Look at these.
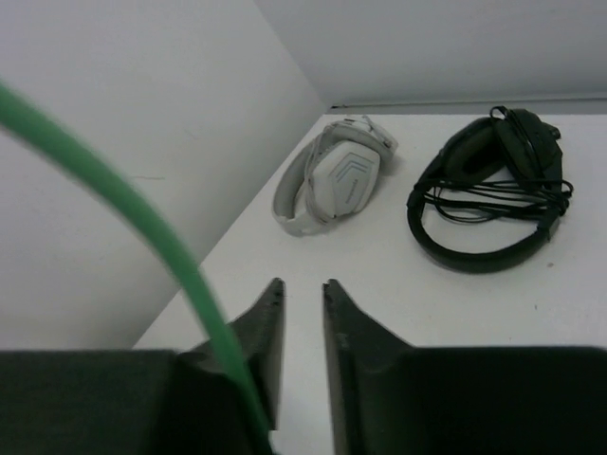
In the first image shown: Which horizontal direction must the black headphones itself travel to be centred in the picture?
left
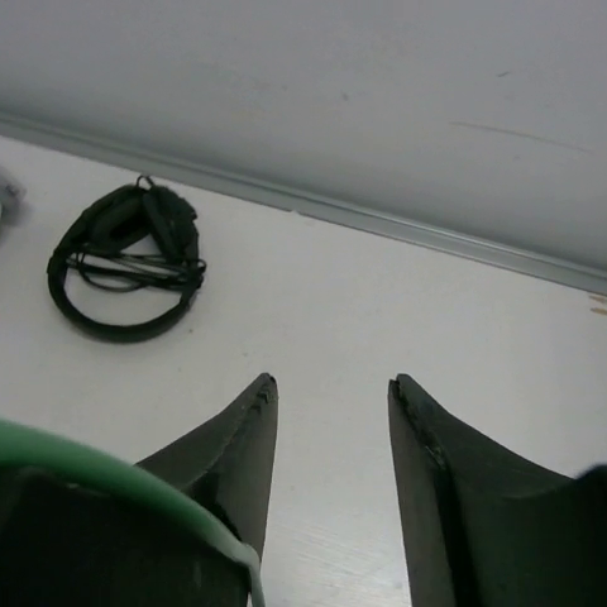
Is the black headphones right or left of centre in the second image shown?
left
